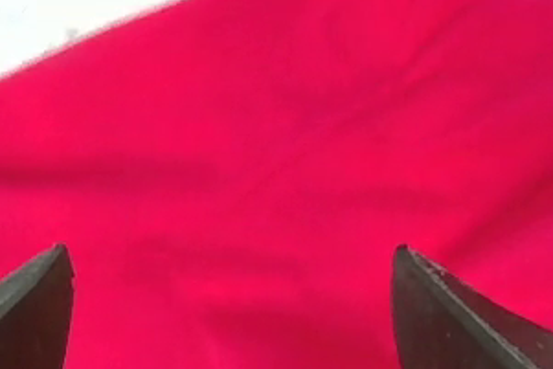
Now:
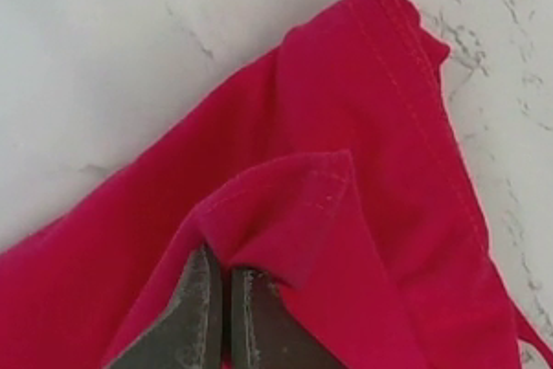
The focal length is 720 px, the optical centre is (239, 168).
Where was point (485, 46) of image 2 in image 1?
out of view
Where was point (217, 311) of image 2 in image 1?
on the gripper
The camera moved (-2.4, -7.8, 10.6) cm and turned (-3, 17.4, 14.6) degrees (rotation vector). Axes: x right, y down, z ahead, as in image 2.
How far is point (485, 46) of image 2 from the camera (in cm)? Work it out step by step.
Match in image 1: out of view, so can't triangulate
Depth ≈ 23.0 cm
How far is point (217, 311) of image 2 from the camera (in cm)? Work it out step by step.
Match in image 1: it moves with the camera, so can't triangulate
Depth ≈ 10.9 cm
